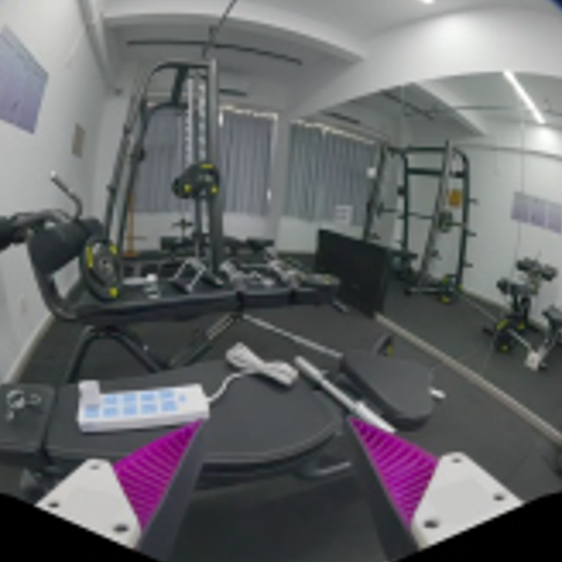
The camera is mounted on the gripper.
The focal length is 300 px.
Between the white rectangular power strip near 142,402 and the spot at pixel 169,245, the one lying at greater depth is the spot at pixel 169,245.
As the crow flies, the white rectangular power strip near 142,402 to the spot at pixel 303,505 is 0.7 m.
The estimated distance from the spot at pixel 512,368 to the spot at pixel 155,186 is 5.2 m.
